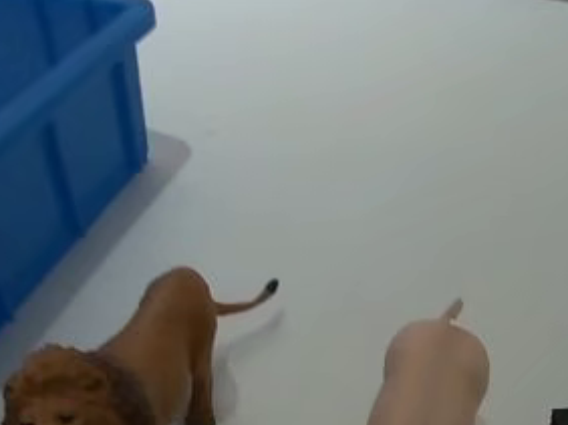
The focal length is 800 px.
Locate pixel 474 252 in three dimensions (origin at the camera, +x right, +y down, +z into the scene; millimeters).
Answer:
(76, 16, 312)

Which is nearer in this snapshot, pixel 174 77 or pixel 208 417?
pixel 208 417

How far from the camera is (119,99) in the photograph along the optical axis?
1.053 ft

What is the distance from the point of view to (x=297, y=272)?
305 millimetres

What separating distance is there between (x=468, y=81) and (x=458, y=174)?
8.4 centimetres

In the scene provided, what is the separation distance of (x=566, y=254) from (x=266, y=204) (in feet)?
0.410

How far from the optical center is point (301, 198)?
1.116ft

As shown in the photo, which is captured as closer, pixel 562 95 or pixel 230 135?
pixel 230 135

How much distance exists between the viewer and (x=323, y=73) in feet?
1.381

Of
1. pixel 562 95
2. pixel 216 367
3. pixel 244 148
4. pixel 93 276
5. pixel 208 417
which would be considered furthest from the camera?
pixel 562 95

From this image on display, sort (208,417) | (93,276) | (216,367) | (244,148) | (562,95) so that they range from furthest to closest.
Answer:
1. (562,95)
2. (244,148)
3. (93,276)
4. (216,367)
5. (208,417)

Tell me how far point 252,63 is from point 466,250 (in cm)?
17.6

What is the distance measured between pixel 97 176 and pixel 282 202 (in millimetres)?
75

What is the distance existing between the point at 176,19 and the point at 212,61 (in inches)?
2.13

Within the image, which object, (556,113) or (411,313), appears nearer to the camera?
(411,313)

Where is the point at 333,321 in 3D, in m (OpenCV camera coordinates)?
(0.018, 0.039, 0.285)

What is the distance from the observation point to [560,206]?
0.332m

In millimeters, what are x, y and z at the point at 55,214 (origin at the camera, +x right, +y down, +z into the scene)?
(-83, 1, 299)

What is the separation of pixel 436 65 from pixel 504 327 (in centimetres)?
19.1

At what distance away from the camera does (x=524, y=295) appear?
292mm

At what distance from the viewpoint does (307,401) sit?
0.847ft

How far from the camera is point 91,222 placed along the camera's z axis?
0.325 metres

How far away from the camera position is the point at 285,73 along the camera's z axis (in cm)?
42.1
